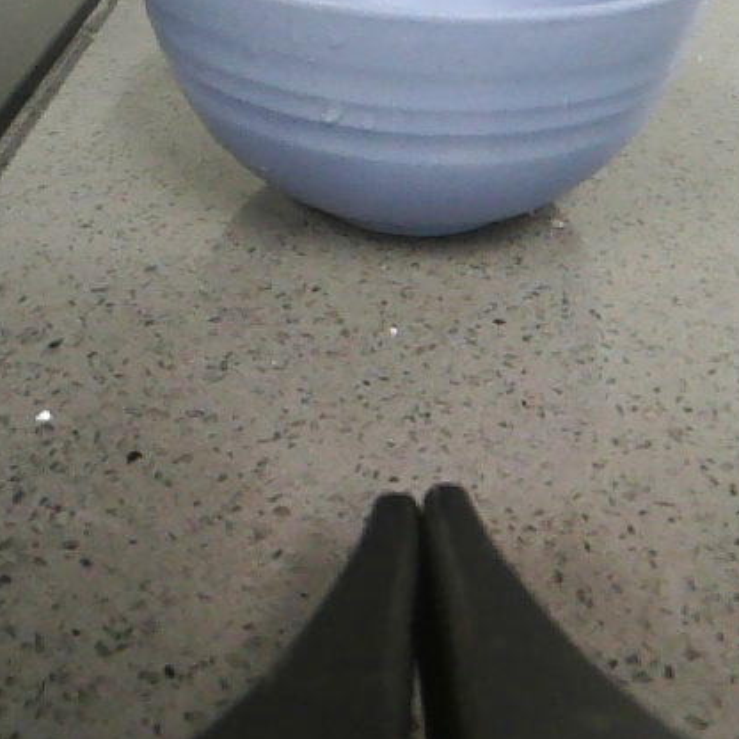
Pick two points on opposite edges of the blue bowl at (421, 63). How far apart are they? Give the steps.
Physical span ≈ 11.4 cm
Edge pixels: (174, 72), (668, 72)
Span in pixels = 668 - 174 = 494 px
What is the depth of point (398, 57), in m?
0.172
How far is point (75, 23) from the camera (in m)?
0.347
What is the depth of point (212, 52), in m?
0.188
